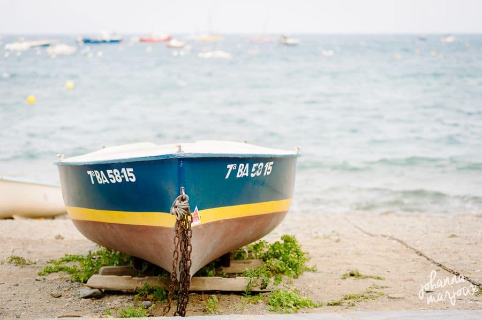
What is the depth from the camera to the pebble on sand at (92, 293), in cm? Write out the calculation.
Edges: (79, 293), (102, 293)
Real size across the line of sight ≈ 24.5 cm
Apparent size = 102 − 79 = 23 px
Focal length ≈ 520 px
Depth = focal length × real size / apparent size = 520 × 24.5 / 23 = 553.9 cm
